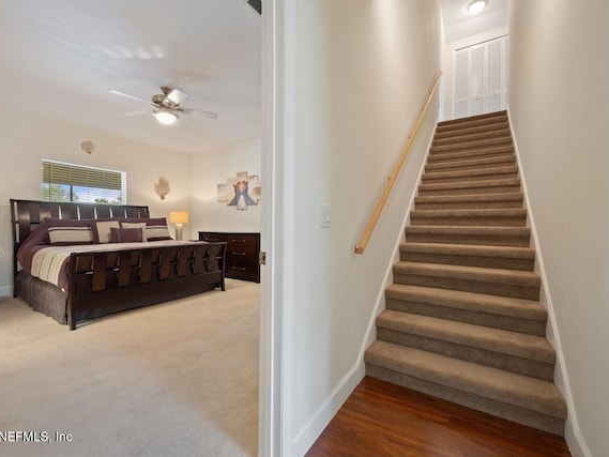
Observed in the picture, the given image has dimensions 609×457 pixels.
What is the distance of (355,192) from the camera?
1818 mm

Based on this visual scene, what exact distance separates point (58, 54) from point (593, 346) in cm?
450

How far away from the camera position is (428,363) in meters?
1.78

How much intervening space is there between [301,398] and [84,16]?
3.21 m

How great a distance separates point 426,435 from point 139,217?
5635 millimetres

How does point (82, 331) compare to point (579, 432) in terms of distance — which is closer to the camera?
point (579, 432)

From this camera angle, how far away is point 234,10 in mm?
2226

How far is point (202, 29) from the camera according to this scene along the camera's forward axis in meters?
2.44

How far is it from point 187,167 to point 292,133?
615cm

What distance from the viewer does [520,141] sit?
311 cm

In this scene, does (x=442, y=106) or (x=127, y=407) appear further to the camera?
(x=442, y=106)

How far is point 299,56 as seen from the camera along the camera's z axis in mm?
1235

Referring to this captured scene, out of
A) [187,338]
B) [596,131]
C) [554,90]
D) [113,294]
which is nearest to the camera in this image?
[596,131]

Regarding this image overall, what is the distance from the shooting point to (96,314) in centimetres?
294

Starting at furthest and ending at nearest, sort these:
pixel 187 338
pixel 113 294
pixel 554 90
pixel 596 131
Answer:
pixel 113 294 → pixel 187 338 → pixel 554 90 → pixel 596 131

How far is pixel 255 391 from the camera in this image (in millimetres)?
1747

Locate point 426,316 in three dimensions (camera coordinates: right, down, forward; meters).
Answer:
(0.92, 0.67, 2.15)

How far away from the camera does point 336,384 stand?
1595mm

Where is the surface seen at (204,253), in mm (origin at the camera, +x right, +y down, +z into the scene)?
(-1487, 366, 4109)

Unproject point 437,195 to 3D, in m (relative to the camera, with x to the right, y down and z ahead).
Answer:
(1.56, -0.39, 3.35)

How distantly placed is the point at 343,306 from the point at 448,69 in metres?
6.70

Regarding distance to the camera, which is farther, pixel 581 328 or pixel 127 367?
pixel 127 367

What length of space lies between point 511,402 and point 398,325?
696 millimetres
